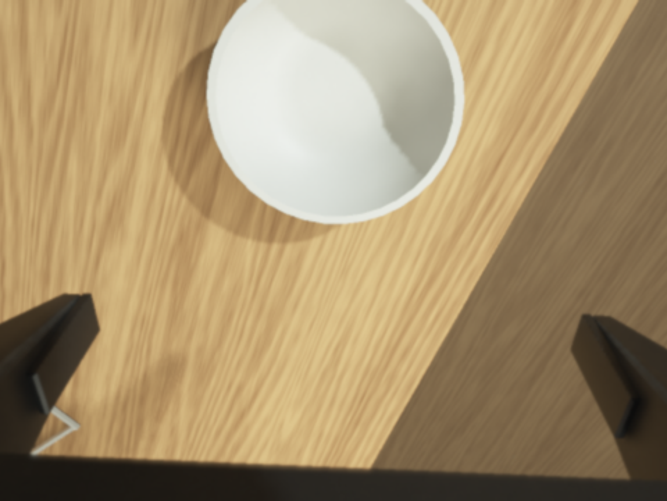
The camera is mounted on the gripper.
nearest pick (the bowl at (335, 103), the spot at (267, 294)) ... the bowl at (335, 103)
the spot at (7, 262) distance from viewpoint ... 26.3 cm
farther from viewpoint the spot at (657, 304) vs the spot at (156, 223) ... the spot at (657, 304)
